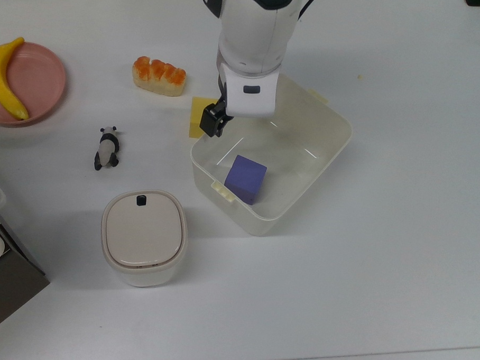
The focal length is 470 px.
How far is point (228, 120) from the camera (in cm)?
74.0
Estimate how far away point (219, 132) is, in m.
0.78
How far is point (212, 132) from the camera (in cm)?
74.2
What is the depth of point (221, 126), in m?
0.75
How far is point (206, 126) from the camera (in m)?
0.75
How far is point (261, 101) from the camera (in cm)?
60.5
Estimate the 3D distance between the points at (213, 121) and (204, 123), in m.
0.04
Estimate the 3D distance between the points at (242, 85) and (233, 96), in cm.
1.8
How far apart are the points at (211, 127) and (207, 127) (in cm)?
2.5
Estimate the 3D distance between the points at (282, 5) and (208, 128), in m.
0.29
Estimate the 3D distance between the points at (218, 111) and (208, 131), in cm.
4.7
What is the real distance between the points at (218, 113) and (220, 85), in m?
0.05
